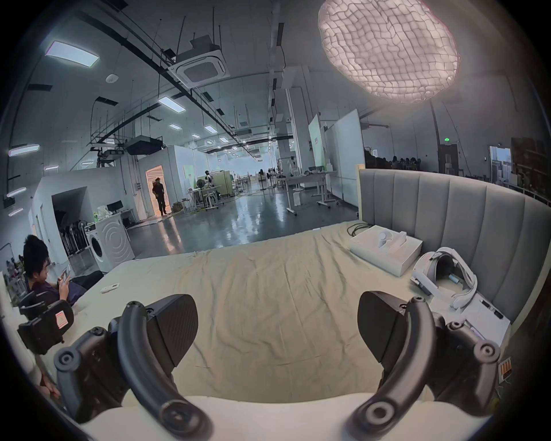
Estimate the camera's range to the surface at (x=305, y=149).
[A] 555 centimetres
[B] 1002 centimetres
A
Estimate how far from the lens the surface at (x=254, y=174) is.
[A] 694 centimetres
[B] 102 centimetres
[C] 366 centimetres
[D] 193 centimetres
A
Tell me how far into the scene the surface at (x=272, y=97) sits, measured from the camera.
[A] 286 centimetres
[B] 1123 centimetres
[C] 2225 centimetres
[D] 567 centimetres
D
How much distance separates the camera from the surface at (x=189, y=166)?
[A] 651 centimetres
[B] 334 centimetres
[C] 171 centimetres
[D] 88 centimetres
A
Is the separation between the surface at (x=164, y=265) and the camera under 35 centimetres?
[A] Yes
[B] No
B
